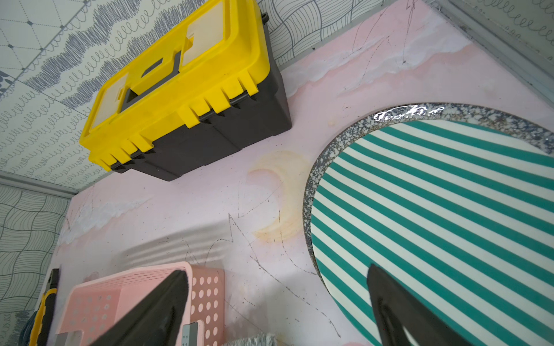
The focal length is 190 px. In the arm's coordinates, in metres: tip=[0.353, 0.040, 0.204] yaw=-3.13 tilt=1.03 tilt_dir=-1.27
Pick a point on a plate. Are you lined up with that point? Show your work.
Plate: at (434, 209)
Where the gripper would land, going straight down: (336, 282)
Offset right in the picture ≈ 0.119 m
Offset up in the picture ≈ 0.068 m
Picture right, in the arm's axes = (cos(yaw), sin(yaw)) = (cos(-3.13), sin(-3.13)) = (-1.000, -0.012)
Picture up, in the arm's axes = (-sin(yaw), cos(yaw)) = (0.012, -1.000)
Move = offset right · picture right + offset up · picture up = 0.119 · (-1.000, -0.012) + 0.068 · (0.012, -1.000) = (-0.118, -0.069) m
Target = tip + move = (0.353, 0.040) + (-0.118, -0.069) = (0.235, -0.029) m
Distance to move = √((-0.118)² + (-0.069)²) = 0.137 m
Lined up (within 0.02 m)? 0.137 ≥ 0.02, so no
